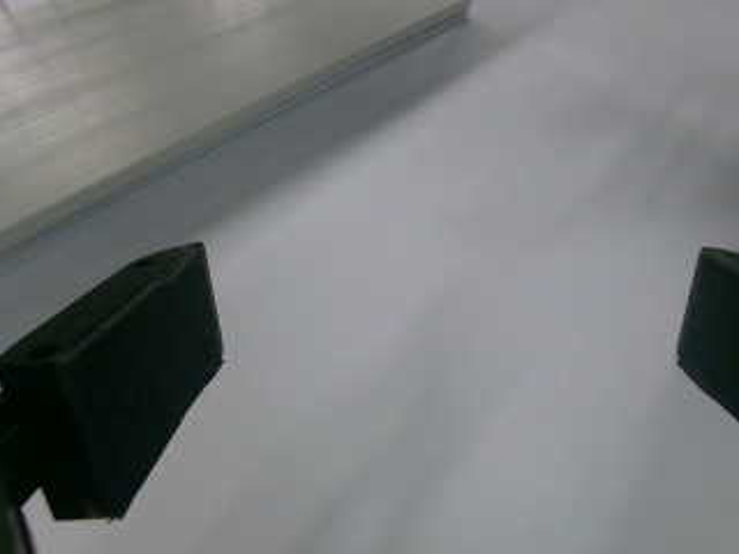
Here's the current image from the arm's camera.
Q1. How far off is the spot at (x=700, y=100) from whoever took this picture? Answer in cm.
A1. I'd say 31.9cm.

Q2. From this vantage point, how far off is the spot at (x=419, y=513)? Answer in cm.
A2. It's about 15.9cm away.

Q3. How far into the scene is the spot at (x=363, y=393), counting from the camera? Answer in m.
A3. It's about 0.184m away.

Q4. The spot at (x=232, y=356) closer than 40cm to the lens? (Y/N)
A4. Y

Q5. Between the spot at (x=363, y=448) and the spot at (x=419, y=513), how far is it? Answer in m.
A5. roughly 0.028m

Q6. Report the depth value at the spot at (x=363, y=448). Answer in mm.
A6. The spot at (x=363, y=448) sits about 171mm away.

